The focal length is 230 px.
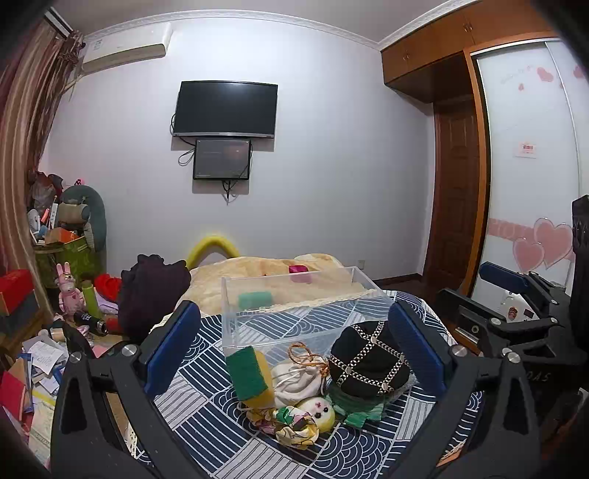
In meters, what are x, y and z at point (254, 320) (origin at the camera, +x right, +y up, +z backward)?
(-0.072, -0.144, -0.377)

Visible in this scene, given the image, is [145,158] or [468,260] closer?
[145,158]

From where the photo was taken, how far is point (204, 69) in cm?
126.2

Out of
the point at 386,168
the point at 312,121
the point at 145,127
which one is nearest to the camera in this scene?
the point at 145,127

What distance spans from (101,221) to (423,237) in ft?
9.975

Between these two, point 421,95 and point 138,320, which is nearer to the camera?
point 138,320

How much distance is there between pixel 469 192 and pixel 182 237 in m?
2.491

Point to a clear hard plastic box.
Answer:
[306,306]

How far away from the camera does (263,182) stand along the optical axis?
1.622 metres

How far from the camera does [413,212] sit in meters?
2.147

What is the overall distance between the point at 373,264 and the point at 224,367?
2049 millimetres

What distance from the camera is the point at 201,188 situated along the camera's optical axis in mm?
1489

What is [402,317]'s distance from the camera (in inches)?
3.73

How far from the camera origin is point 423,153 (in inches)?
80.30

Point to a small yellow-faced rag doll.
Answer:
(317, 409)

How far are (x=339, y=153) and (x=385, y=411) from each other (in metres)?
1.810

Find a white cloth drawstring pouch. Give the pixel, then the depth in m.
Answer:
(298, 380), 0.219 m

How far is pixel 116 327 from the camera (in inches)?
24.40

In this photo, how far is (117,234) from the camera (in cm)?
133.2

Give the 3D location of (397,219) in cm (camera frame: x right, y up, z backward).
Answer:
(101.7, 19.6, -209.4)
